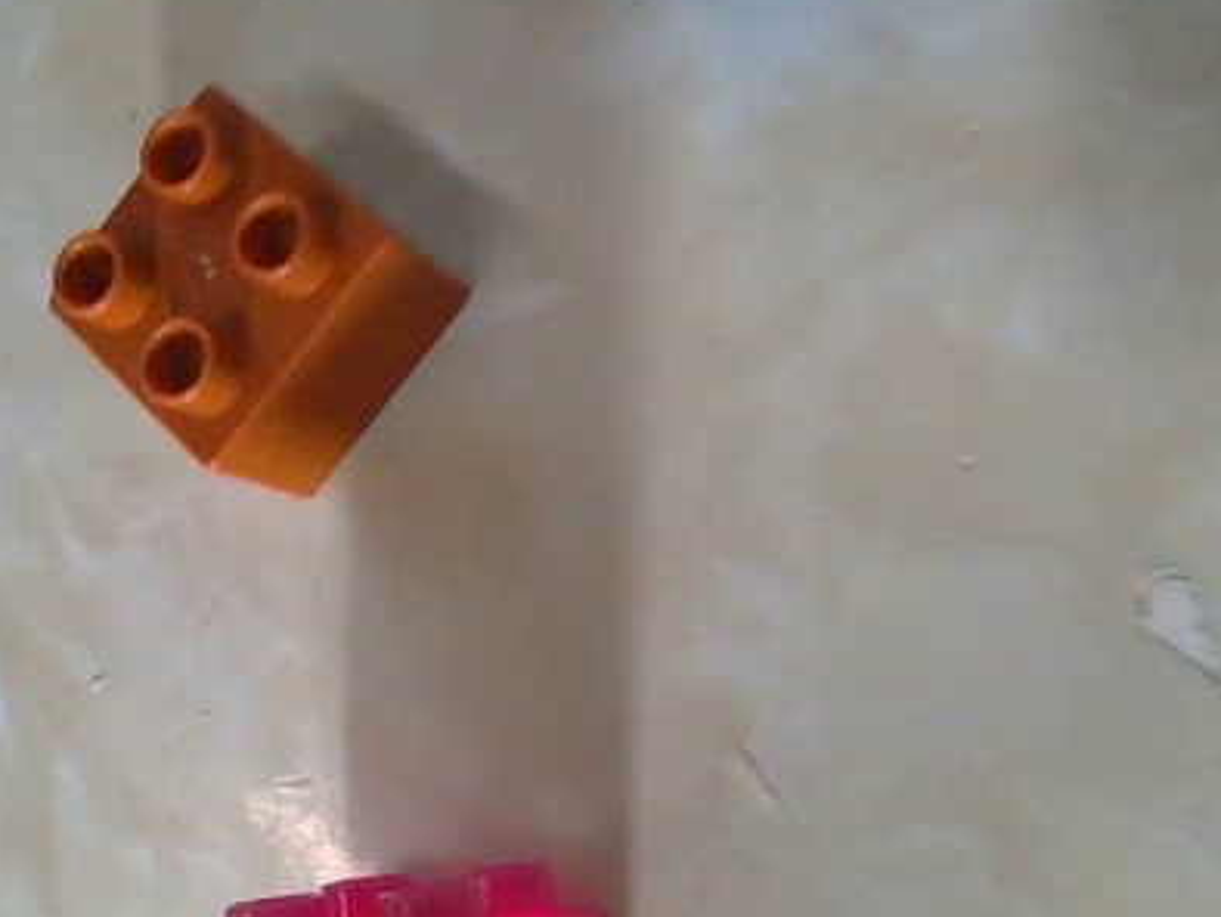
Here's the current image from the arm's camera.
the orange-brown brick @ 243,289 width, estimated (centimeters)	3.6
